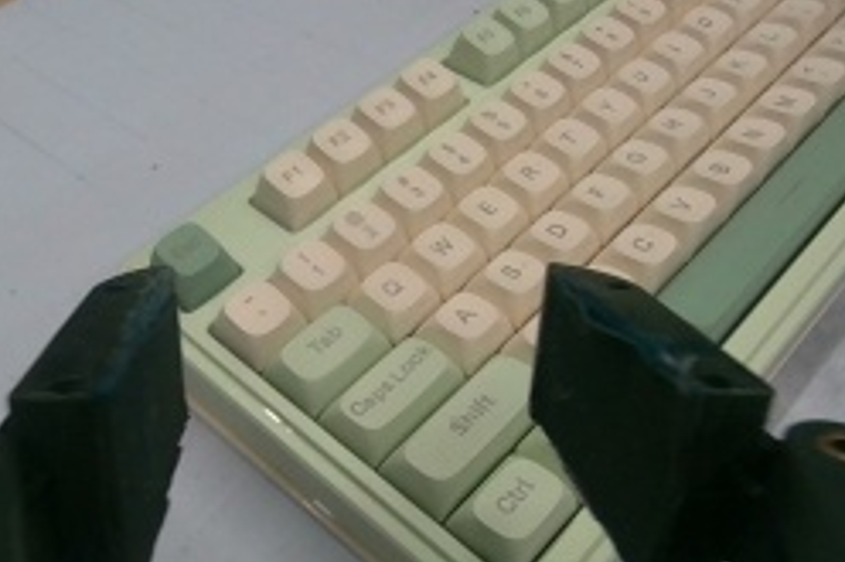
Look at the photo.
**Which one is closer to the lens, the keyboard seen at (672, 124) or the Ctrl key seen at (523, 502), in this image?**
the Ctrl key

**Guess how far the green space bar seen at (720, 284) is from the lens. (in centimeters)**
17.7 centimeters

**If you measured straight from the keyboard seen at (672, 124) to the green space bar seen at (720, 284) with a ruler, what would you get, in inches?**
2.4 inches

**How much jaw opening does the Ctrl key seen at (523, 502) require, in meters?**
0.022 meters

